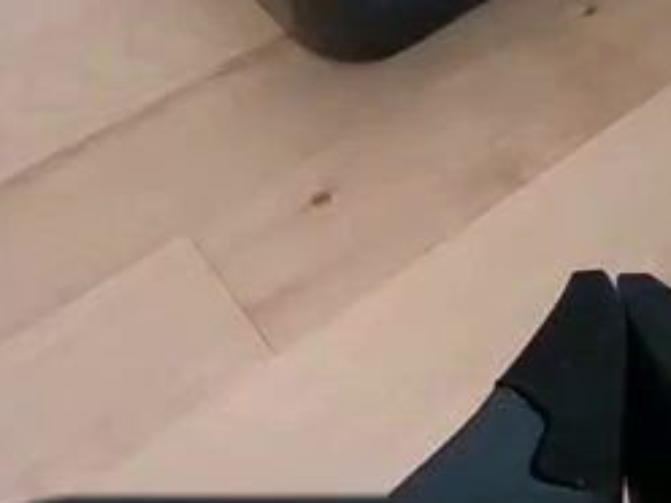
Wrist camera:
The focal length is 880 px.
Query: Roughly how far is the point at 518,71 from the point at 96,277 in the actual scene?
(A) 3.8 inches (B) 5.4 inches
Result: B
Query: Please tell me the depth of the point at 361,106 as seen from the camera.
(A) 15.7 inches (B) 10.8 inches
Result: B
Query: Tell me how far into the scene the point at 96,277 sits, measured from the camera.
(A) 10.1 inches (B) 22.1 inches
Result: A
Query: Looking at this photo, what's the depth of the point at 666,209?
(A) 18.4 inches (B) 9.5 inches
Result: B
